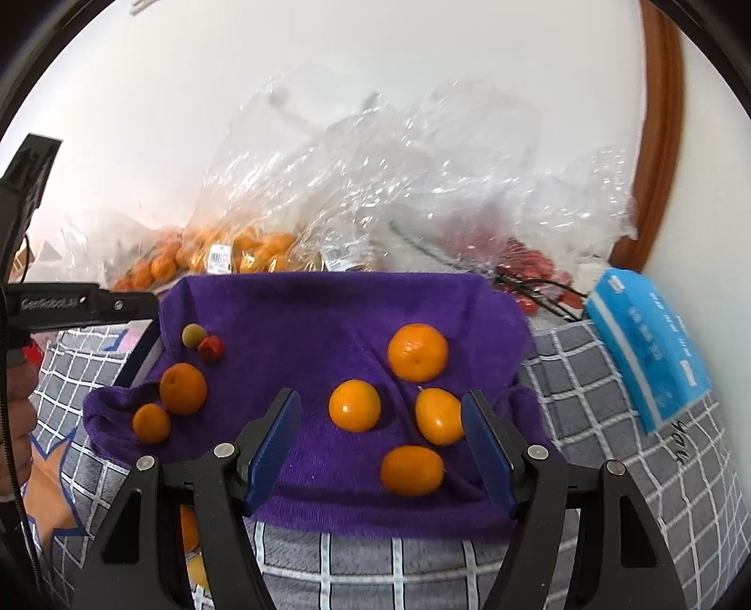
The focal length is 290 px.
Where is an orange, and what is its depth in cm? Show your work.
Location: (418, 350)
Opposite edges: (387, 353), (448, 353)
Size in pixels = 448 - 387 = 61 px
Actual size ≈ 4.3 cm
Distance = focal length * actual size / size in pixels = 290 * 4.3 / 61 = 20.4 cm
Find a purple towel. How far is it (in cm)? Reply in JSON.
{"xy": [309, 333], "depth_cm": 25.1}
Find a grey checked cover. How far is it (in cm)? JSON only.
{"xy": [564, 354], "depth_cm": 22.3}
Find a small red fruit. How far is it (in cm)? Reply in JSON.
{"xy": [210, 348], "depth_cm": 21.5}
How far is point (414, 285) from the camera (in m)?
0.259
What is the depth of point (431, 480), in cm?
14.1
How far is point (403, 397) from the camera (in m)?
0.201
